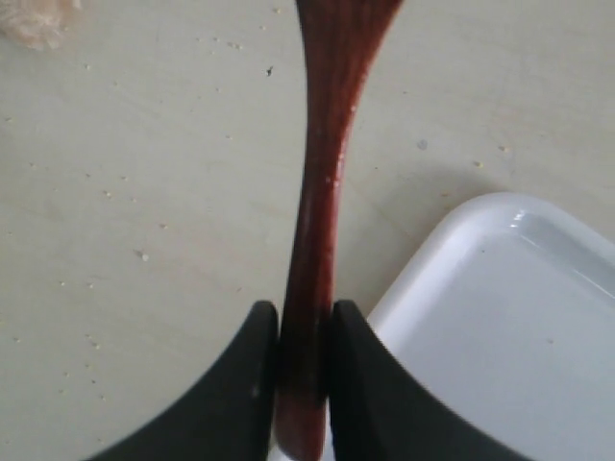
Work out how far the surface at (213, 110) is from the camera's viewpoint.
22.3 centimeters
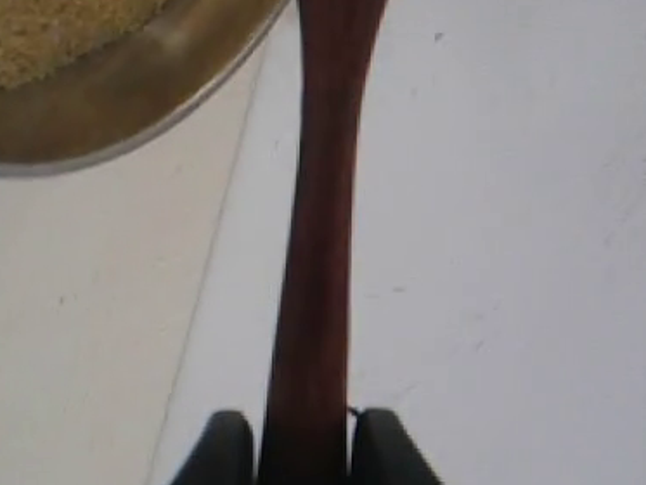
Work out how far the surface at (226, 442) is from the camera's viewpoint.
10.3 centimeters
